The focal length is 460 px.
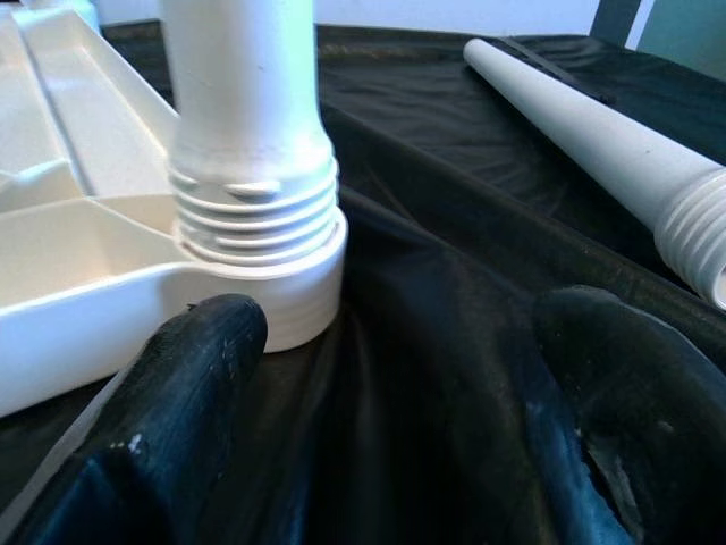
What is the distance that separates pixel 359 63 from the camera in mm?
466

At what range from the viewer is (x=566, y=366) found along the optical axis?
0.282ft

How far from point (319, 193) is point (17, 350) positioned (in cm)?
8.8

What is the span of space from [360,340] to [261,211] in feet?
0.201

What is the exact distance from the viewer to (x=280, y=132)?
116mm

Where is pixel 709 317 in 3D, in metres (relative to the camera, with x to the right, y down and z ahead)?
(0.119, 0.017, 0.156)

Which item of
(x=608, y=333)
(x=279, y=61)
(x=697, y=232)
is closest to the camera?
(x=608, y=333)

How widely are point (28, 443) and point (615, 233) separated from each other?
0.237 meters

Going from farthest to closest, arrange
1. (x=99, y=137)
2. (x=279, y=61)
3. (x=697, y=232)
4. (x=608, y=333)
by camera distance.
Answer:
1. (x=99, y=137)
2. (x=697, y=232)
3. (x=279, y=61)
4. (x=608, y=333)

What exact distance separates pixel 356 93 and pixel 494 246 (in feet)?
0.774

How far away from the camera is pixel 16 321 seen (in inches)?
4.43

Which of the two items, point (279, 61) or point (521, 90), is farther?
point (521, 90)

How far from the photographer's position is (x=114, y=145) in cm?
26.2

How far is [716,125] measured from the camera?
36.1 cm

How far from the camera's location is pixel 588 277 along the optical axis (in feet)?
0.574

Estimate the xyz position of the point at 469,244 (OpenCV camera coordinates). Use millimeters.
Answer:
(45, -10, 196)

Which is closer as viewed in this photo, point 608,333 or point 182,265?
point 608,333

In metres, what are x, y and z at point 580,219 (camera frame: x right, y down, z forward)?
(0.106, -0.023, 0.221)

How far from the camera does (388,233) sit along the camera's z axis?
0.621ft

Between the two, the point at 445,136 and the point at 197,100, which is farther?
the point at 445,136

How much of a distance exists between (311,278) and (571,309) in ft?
0.243

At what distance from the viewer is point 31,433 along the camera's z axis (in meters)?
0.124

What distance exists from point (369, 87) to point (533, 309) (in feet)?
1.109
